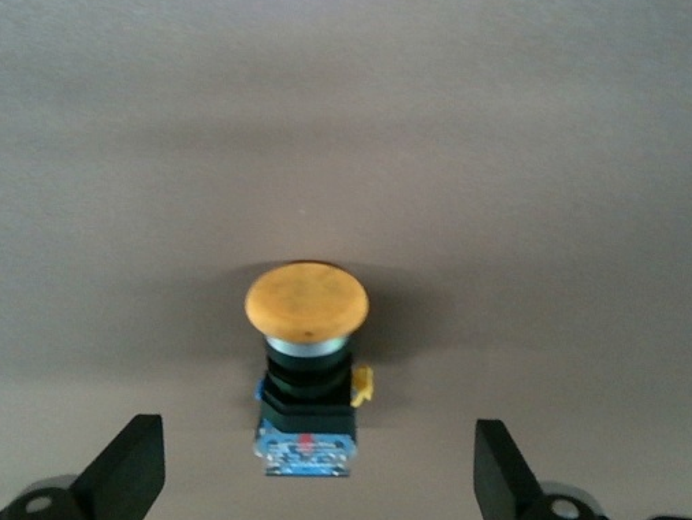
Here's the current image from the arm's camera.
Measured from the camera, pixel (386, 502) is 25 cm away.
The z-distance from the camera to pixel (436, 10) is 15 cm.
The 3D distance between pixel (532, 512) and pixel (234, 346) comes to 13 cm.
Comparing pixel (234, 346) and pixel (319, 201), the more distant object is pixel (234, 346).
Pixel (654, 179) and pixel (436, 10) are 9 cm apart.
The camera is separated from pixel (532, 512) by 10 cm.
